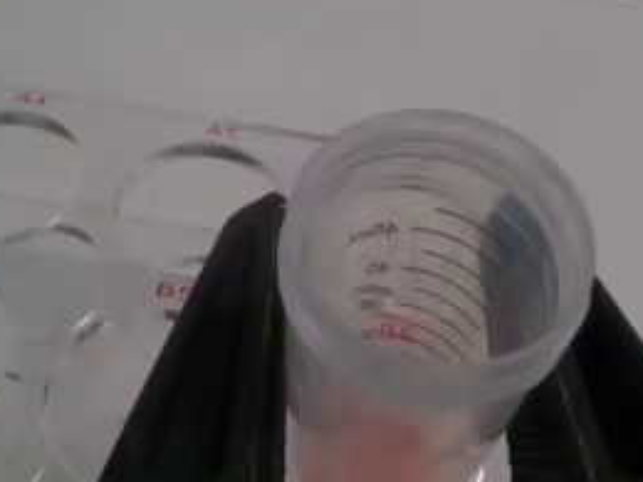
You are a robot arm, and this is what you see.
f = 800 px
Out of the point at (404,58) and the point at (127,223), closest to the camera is the point at (127,223).
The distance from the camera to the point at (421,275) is 11.5 cm.
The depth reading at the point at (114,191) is 22.4 cm.
